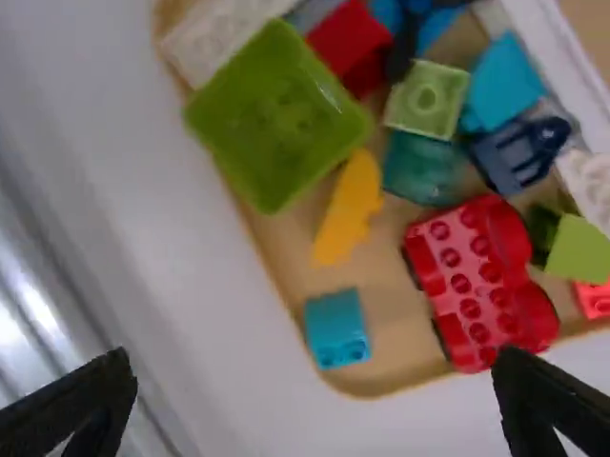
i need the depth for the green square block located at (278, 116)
It's 18.9 cm away.
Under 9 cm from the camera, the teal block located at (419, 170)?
no
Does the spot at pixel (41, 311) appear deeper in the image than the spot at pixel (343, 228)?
yes
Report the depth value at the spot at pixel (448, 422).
I'd say 25.2 cm.
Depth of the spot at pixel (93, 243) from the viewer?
24.7 cm or so.
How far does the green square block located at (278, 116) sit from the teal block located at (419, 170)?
roughly 7.7 cm
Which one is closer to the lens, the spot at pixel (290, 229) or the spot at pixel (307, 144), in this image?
It looks like the spot at pixel (307, 144) is nearer.
